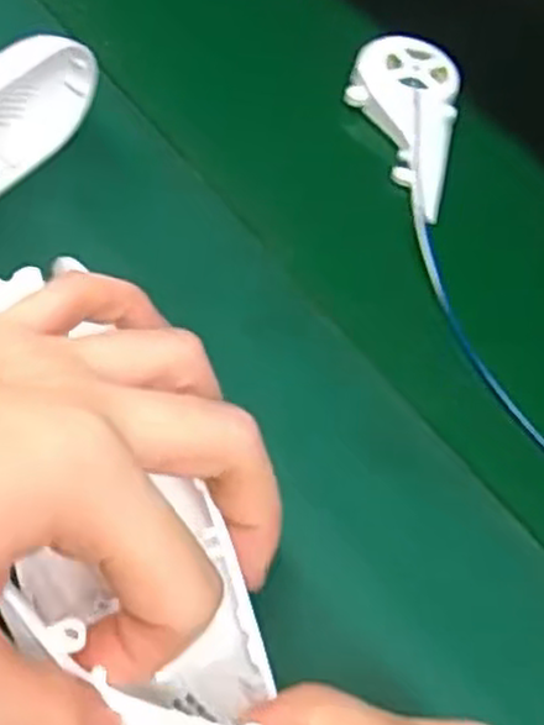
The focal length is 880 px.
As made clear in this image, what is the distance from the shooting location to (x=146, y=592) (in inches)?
7.22

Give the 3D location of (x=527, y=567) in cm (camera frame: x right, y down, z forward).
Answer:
(7.7, 6.1, 28.2)

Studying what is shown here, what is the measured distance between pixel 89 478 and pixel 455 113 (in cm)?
27.0

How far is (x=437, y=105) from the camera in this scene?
0.38m

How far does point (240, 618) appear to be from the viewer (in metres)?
0.23

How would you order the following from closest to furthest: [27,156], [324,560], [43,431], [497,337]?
[43,431]
[324,560]
[27,156]
[497,337]

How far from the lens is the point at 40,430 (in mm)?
179

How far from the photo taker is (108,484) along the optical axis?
0.18m

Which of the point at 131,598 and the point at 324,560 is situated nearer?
the point at 131,598

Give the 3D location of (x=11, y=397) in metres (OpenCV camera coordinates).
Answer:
(-0.056, 0.007, 0.187)

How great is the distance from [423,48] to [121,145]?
14.4 centimetres

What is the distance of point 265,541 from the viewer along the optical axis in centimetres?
22.6

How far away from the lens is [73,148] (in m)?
0.35

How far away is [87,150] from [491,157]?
17.0 cm

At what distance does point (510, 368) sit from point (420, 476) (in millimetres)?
93

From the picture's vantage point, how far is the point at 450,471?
295 mm

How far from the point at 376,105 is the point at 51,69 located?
0.14 m

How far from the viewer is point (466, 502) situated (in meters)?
0.29

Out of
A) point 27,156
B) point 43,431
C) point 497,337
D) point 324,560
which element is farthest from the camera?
point 497,337

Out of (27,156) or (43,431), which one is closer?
(43,431)

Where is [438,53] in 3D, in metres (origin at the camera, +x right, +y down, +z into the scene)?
(0.074, -0.138, 0.386)

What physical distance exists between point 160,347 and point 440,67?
230mm

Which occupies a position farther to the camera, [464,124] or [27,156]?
[464,124]
